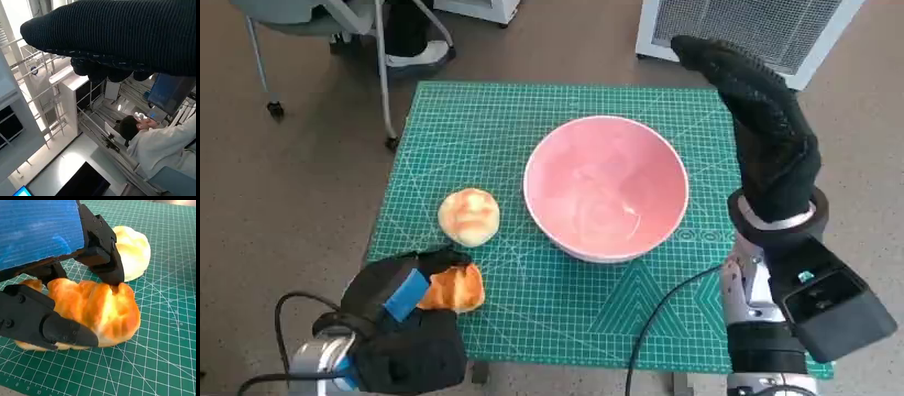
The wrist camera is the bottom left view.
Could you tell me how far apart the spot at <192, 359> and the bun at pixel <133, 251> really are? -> 12 cm
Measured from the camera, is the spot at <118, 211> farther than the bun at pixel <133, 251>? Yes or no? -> yes
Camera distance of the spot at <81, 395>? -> 13 cm
